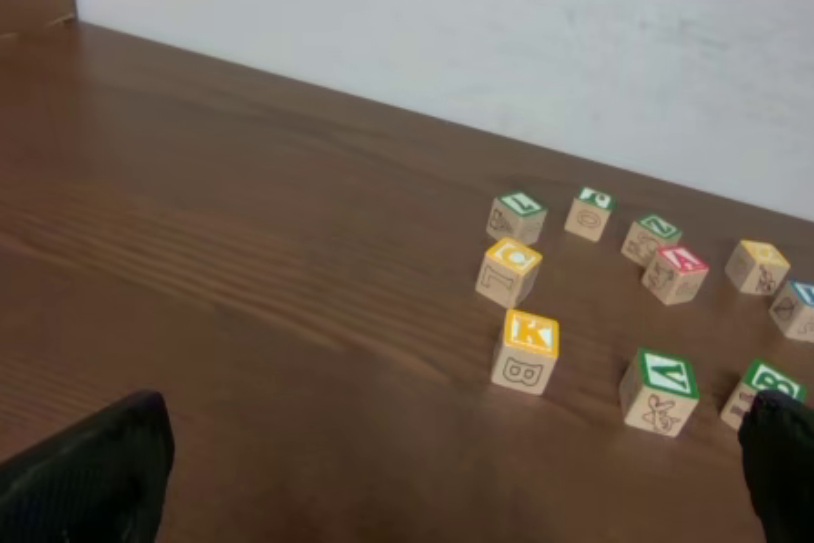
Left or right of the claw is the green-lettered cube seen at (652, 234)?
right
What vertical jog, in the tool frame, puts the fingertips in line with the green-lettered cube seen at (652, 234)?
137 millimetres down
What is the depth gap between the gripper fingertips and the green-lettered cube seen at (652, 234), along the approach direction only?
326 millimetres
